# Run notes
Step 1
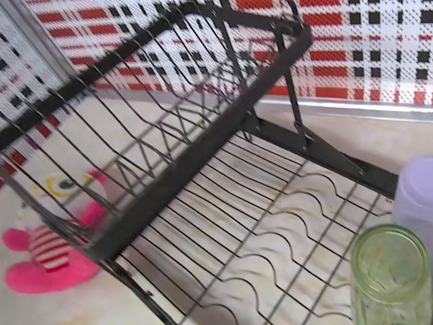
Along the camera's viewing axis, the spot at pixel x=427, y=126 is 0.50 m out.
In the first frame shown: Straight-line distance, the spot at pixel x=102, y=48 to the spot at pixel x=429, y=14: 0.69 m.
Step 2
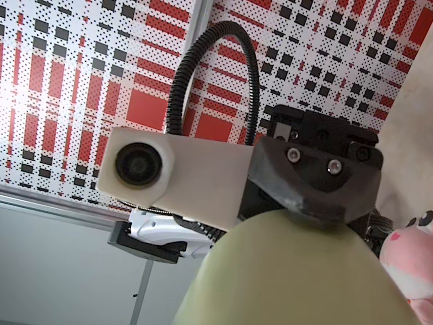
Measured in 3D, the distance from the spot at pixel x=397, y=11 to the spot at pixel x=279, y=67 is 0.27 m.
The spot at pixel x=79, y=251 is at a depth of 0.96 m.
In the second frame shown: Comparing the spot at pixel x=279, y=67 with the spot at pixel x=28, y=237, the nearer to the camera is the spot at pixel x=279, y=67.
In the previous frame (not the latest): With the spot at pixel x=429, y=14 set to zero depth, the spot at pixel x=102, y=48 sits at 0.40 m.
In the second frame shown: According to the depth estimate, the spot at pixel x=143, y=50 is 0.72 m from the camera.
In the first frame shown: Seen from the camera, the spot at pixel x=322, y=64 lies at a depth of 0.60 m.
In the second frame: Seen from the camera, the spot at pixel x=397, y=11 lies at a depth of 0.64 m.
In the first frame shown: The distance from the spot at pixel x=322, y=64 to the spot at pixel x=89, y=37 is 0.52 m.
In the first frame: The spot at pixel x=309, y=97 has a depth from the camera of 0.68 m.
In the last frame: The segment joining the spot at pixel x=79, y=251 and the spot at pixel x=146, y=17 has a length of 0.58 m.
